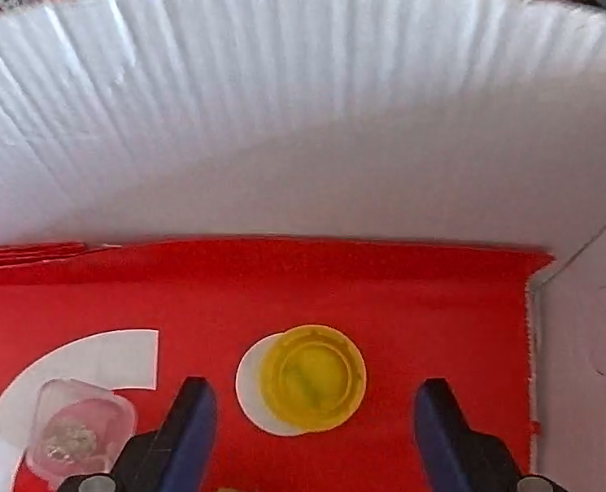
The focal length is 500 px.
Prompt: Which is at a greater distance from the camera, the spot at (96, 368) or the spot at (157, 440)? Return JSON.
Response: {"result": "spot at (96, 368)"}

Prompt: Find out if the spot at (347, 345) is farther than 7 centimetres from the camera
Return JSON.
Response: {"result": true}

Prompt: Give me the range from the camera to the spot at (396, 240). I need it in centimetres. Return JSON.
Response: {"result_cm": 14.1}

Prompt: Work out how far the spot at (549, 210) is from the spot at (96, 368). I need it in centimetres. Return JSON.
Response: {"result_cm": 15.1}

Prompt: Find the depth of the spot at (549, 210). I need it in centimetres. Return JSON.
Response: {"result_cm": 11.4}

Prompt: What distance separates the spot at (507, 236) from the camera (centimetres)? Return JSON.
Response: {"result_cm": 13.2}

